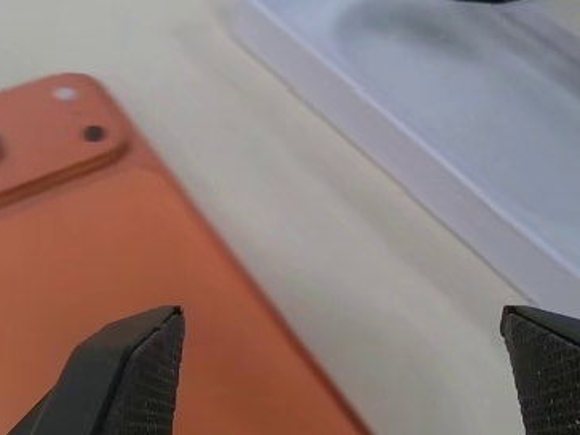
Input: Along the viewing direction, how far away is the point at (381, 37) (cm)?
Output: 25.9
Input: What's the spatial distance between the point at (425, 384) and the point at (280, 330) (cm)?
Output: 4.4
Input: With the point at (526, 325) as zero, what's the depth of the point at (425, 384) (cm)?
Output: 7.3
